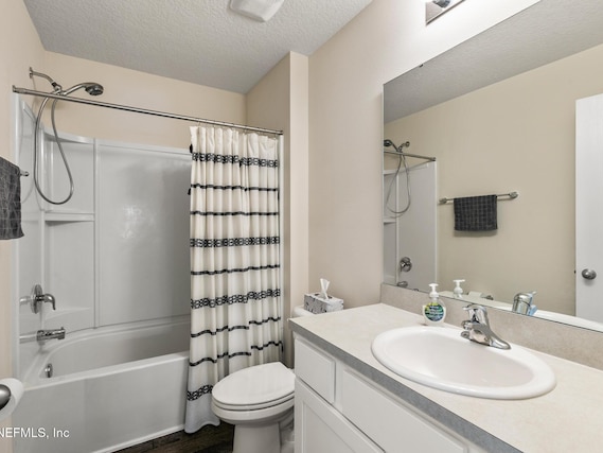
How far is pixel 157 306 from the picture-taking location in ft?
7.98

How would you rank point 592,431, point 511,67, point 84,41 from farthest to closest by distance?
point 84,41
point 511,67
point 592,431

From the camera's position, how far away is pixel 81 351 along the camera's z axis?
2069mm

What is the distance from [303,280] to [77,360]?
1.73m

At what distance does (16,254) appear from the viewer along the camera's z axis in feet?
4.55

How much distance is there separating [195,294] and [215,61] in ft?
5.70

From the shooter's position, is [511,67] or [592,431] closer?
[592,431]

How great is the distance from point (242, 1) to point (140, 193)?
5.32ft

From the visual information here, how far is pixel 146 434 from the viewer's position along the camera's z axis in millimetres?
1682

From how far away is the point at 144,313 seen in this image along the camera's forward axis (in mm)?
2380

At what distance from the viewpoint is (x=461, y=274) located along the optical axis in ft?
4.03

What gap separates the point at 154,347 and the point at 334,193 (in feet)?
6.41

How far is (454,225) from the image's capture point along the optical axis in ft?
4.16

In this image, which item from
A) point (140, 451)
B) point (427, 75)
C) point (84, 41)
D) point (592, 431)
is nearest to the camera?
point (592, 431)

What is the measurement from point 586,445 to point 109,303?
8.74 feet

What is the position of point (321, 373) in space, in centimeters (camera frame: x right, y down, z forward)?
(7, 52, 102)

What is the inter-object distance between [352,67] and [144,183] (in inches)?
72.7

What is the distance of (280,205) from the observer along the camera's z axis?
212 cm

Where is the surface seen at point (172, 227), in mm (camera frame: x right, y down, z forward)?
(-1133, 9, 2493)

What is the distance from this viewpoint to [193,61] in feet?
7.22

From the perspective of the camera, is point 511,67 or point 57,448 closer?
point 511,67

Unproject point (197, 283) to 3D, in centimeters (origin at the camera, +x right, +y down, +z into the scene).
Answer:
(-64, 35, 175)
